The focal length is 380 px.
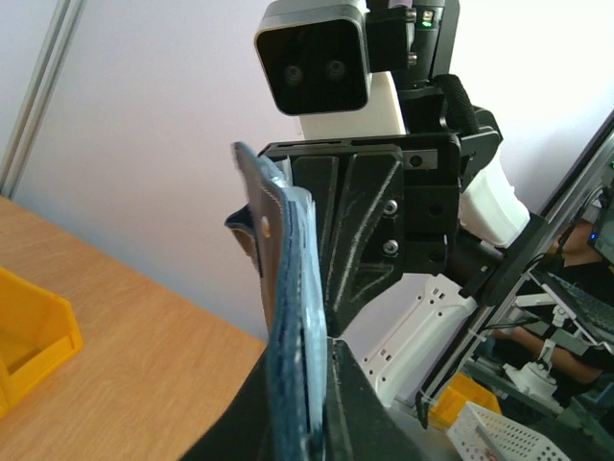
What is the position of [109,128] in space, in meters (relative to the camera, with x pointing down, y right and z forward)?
(-0.203, -0.396, 0.760)

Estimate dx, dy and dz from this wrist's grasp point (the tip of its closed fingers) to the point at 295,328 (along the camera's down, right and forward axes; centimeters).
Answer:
(-1.6, -0.2, -2.8)

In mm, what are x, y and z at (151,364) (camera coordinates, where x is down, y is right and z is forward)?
(207, -231, 565)

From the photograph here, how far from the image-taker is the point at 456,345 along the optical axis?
79.2cm

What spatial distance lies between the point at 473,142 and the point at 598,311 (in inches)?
23.27

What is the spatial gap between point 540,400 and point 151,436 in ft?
4.285

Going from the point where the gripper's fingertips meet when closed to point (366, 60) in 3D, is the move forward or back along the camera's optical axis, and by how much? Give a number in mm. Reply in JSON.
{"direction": "forward", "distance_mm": 49}

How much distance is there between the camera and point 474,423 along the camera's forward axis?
727mm

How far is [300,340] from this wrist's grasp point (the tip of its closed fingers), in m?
0.031

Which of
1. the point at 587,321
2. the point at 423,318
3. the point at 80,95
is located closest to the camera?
the point at 423,318

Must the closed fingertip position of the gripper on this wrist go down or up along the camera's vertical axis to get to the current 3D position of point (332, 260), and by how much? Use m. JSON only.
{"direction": "up", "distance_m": 0.022}

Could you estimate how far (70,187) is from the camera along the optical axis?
0.789 m

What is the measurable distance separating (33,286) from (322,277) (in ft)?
1.609

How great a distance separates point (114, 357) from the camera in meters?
0.541

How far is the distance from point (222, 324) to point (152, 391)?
0.802 feet

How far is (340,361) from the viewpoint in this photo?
0.078m

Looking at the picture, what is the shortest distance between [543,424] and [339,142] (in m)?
1.526

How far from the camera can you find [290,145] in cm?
19.7

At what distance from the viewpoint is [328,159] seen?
16.9 cm

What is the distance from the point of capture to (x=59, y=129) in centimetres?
76.8

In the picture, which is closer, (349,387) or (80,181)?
(349,387)

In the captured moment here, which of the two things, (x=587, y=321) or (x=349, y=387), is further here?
(x=587, y=321)

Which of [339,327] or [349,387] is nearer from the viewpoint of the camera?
[349,387]

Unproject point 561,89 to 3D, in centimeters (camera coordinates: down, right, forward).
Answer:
(-25.4, 47.5, 68.6)

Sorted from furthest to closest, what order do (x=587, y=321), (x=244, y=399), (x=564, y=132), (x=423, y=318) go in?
(x=564, y=132) → (x=587, y=321) → (x=423, y=318) → (x=244, y=399)

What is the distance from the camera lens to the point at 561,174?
72.0 cm

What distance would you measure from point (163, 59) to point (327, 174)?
701 millimetres
